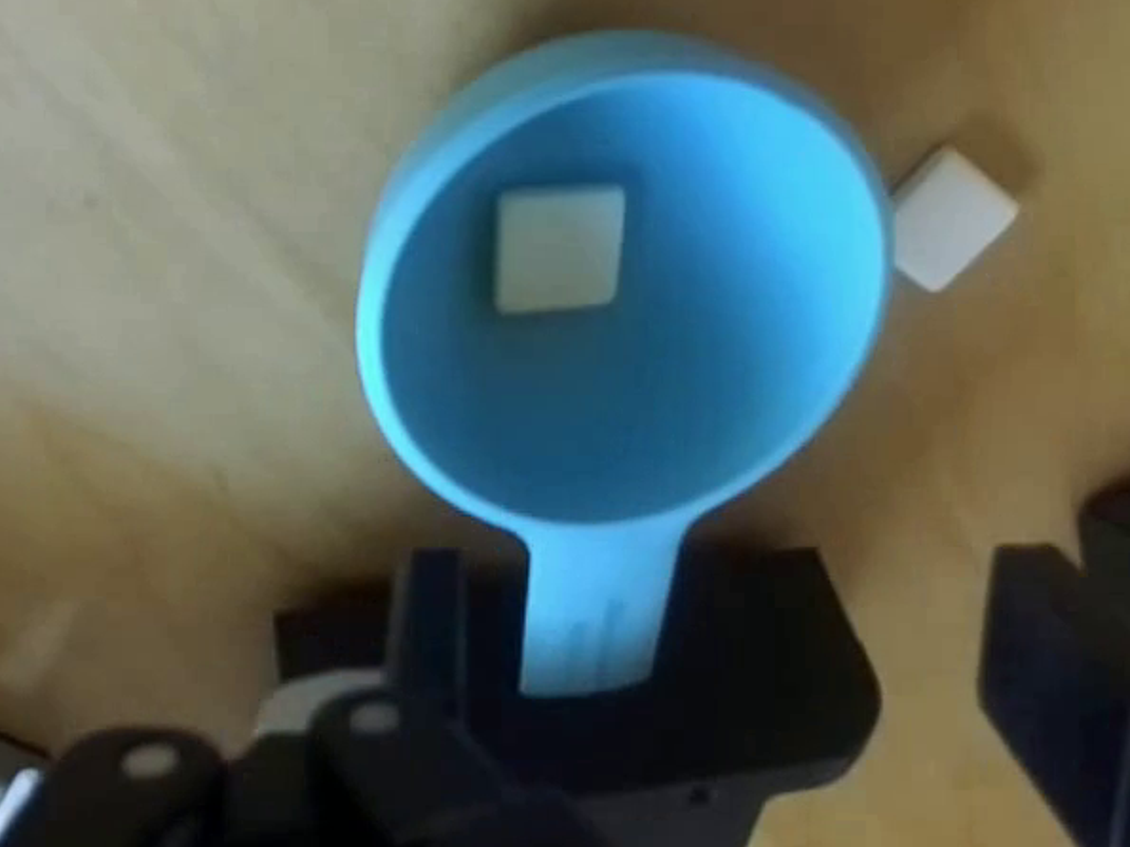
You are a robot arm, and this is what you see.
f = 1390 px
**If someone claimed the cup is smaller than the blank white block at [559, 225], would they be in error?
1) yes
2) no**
1

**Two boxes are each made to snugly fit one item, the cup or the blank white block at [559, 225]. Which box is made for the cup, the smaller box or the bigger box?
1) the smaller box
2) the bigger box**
2

